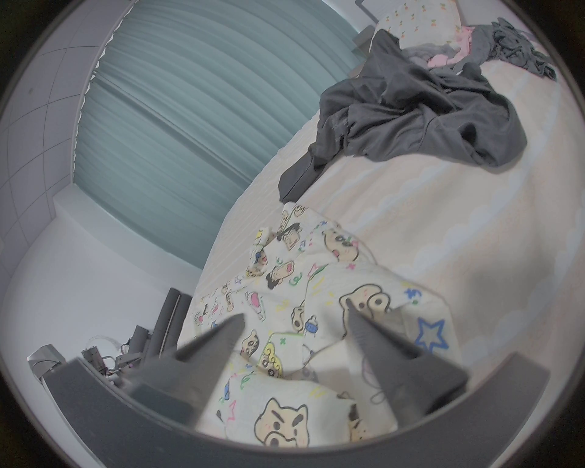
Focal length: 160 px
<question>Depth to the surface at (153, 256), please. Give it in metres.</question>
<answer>1.748m.</answer>
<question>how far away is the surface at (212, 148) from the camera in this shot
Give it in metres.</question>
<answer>1.237m.</answer>
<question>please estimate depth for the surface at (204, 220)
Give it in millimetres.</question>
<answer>1750mm.</answer>
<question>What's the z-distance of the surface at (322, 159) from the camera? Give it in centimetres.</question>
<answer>28.8cm.</answer>
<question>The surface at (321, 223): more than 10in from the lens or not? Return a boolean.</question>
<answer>False</answer>
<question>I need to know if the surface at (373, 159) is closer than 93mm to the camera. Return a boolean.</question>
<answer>False</answer>
